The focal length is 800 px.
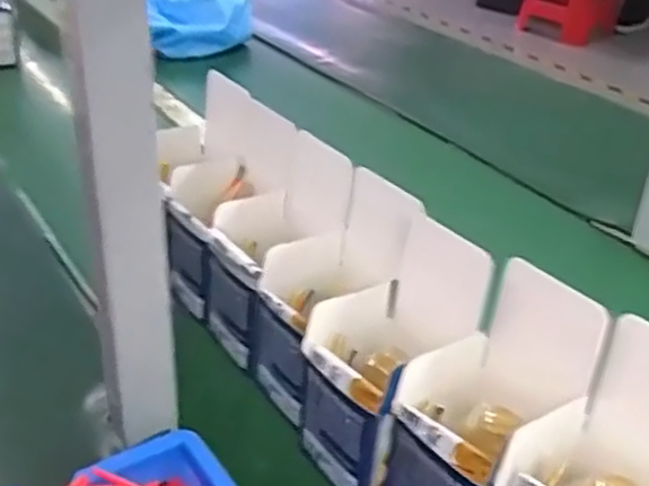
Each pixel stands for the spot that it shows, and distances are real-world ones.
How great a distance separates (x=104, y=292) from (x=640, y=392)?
33.0 centimetres

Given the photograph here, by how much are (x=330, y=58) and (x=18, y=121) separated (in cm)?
56.2

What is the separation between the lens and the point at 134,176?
0.47 m

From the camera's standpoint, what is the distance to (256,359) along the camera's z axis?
655mm

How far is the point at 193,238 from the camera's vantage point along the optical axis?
702mm

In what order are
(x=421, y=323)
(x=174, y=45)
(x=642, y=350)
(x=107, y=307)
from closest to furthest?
(x=642, y=350)
(x=107, y=307)
(x=421, y=323)
(x=174, y=45)

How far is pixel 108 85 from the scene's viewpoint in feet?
1.44

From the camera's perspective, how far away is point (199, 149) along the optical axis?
848mm

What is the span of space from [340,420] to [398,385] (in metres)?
0.06

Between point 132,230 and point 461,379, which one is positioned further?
point 461,379

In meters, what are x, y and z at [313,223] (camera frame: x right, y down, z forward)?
(-0.010, -0.017, 0.700)

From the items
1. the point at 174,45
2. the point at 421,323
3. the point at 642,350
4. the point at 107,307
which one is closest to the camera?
the point at 642,350

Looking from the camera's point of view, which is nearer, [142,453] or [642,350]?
[642,350]

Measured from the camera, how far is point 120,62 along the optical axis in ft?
1.43

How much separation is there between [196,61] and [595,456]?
108.3cm

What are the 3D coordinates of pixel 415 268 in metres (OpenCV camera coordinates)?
(0.066, 0.019, 0.575)

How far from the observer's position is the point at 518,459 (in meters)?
0.47

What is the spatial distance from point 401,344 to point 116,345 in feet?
0.69

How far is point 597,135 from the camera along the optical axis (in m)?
1.12

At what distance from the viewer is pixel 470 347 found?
0.54m

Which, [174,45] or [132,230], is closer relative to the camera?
[132,230]

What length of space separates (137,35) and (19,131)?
1.04 metres

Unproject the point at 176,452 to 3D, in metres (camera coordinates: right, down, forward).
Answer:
(-0.099, 0.140, 0.526)
